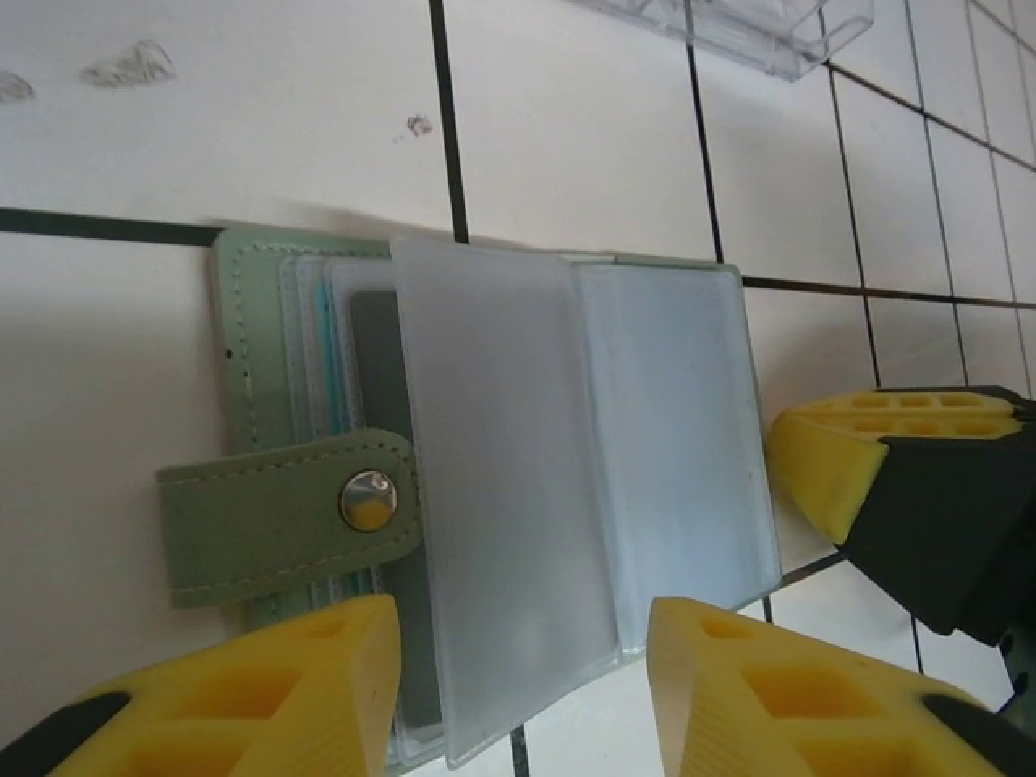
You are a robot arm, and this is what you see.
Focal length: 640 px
### Straight-line distance, the card holder at (488, 488) to the dark credit card at (382, 360)? Report lengths in millimetres. No need to be exact.
I get 35 mm.

### Let's figure out how wide the green strap at (277, 510) is. Report lengths in millimetres. No need to be exact.
About 21 mm across.

### Give me a length estimate for the green strap at (277, 510). Report lengths in millimetres. No need to be exact.
Roughly 40 mm.

### Of the dark credit card at (382, 360) and the green strap at (277, 510), which has the smaller depth?
Looks like the green strap.

### I'd like the distance from the camera to the plain metal snap at (368, 501). Report lengths in millimetres. No need to be exact.
It's about 105 mm away.

